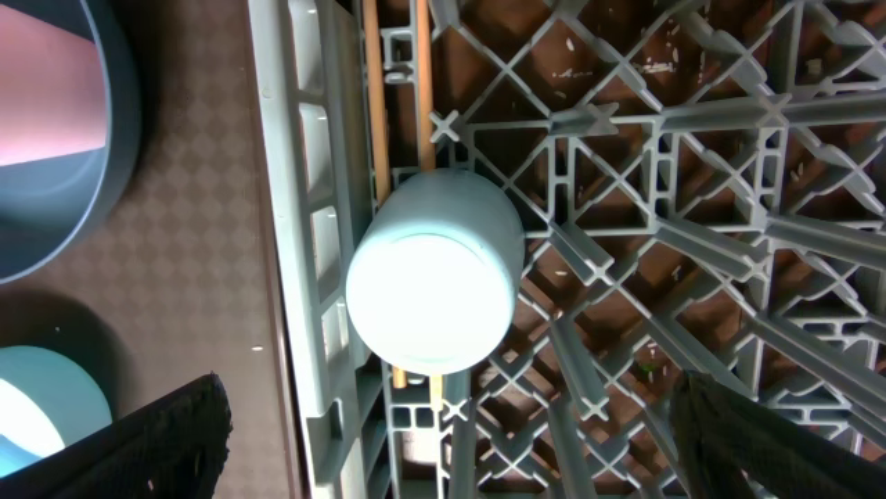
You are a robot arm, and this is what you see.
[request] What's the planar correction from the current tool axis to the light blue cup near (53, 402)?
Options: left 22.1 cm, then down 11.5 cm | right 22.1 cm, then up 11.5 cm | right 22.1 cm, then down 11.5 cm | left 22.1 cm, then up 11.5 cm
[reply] left 22.1 cm, then down 11.5 cm
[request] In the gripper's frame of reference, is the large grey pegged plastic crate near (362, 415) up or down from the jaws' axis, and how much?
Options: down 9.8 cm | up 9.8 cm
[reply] down 9.8 cm
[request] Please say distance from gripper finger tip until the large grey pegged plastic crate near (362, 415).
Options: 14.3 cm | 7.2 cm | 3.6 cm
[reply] 14.3 cm
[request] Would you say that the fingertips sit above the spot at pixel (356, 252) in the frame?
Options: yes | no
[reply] no
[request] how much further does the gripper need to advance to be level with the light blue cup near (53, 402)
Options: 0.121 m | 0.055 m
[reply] 0.121 m
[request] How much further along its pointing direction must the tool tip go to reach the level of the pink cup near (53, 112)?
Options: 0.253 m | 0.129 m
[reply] 0.129 m
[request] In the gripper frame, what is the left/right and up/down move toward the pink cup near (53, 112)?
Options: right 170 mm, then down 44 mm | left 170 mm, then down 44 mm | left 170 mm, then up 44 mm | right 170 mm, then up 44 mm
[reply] left 170 mm, then up 44 mm
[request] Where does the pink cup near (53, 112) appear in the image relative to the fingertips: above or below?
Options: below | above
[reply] above
